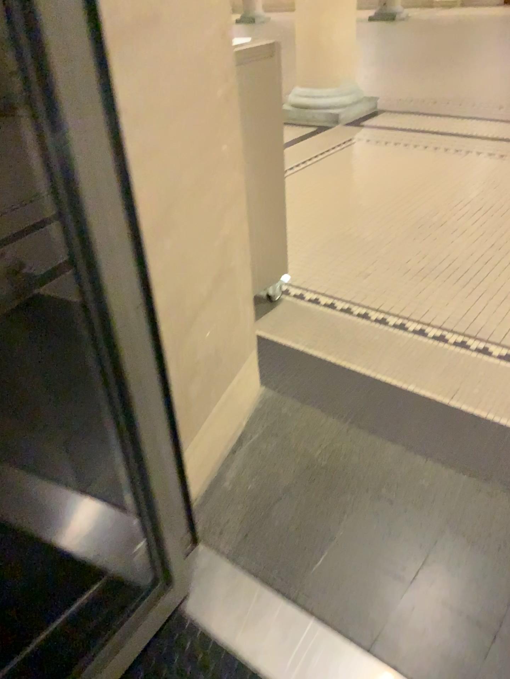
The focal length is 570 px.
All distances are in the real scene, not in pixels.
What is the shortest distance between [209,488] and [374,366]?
78 cm

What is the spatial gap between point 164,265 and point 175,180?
0.60 feet

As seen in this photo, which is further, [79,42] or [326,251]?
[326,251]

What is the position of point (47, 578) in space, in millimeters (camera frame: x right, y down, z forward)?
(-422, 505, 1159)

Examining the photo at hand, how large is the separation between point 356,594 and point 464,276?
165cm

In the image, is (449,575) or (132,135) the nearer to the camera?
(132,135)

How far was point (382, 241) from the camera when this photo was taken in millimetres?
2934

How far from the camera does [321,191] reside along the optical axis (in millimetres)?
3631

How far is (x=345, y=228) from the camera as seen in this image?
10.2 feet

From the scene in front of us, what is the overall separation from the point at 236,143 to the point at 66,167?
0.79m

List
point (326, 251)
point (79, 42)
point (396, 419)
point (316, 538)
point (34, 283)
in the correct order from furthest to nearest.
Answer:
point (326, 251), point (396, 419), point (316, 538), point (34, 283), point (79, 42)

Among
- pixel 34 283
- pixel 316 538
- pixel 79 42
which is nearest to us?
pixel 79 42

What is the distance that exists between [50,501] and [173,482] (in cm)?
27

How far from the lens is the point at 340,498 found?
5.04 feet

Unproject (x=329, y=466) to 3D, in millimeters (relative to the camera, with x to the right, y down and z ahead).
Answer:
(219, 391, 1637)

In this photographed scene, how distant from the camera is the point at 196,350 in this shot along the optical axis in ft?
4.70

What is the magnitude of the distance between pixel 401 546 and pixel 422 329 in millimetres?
1041

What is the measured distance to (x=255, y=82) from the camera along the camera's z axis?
1.91m

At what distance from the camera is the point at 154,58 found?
1053 mm

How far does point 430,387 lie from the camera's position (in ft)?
6.28

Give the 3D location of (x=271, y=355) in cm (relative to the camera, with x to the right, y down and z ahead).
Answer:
(6, 9, 210)

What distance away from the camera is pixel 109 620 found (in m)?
1.31
